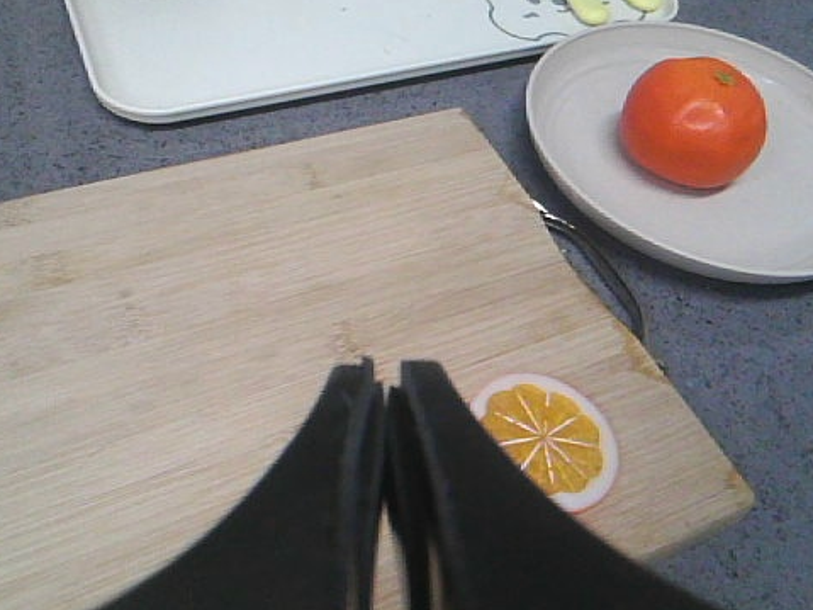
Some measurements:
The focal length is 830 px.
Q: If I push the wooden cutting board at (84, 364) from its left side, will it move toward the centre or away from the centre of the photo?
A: Toward the centre
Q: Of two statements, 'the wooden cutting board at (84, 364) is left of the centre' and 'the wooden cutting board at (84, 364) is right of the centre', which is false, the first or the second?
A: The second
